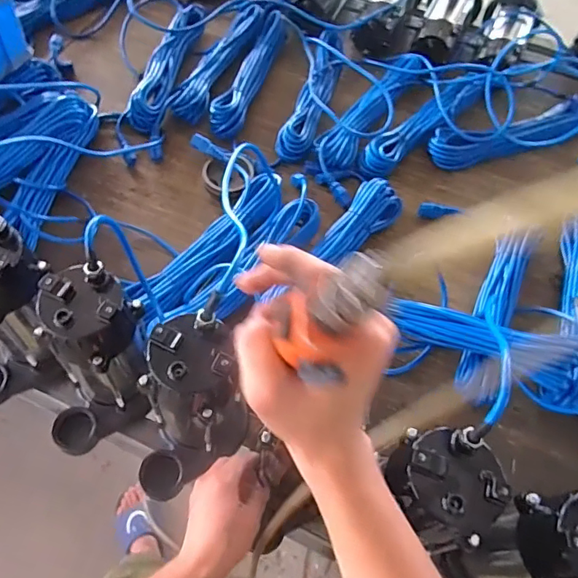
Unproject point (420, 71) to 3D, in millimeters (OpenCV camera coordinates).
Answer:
(266, -445, 1013)

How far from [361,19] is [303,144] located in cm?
37.2

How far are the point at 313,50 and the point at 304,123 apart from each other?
23.6 cm

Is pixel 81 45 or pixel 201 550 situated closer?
pixel 201 550

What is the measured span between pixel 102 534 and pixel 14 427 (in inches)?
16.13

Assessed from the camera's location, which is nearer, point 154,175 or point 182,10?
point 154,175

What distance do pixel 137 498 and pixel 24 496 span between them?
38.7 centimetres

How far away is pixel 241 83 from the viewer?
3.244 feet

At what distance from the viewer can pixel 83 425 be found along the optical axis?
61.3 centimetres

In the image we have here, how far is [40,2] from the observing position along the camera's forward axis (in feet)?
3.45

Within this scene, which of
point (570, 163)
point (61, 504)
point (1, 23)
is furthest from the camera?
point (61, 504)

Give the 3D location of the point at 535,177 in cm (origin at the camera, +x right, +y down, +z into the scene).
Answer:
(46.8, -21.3, 96.5)

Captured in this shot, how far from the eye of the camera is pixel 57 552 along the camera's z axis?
1365mm

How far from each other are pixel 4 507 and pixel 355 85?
4.963 ft

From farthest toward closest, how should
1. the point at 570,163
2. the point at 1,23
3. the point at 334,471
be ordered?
the point at 570,163 > the point at 1,23 > the point at 334,471

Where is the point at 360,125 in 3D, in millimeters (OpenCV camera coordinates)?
(136, -315, 948)

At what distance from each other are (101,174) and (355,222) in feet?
1.54

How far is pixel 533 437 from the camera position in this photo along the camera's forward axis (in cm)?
71.2

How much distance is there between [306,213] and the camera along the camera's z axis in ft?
2.62

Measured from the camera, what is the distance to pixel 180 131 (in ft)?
3.16

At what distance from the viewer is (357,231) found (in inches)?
32.15

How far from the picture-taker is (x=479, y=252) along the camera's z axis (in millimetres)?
847

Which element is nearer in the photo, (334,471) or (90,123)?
(334,471)
